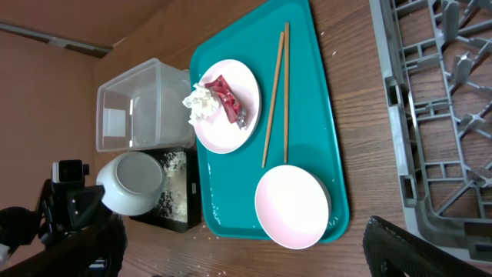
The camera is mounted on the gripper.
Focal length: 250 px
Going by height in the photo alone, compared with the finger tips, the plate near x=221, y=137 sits higher.
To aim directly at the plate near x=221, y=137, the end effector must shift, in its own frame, down.
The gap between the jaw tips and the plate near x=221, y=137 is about 42.4cm.
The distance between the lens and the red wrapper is 50.4cm.
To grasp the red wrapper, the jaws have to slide left.
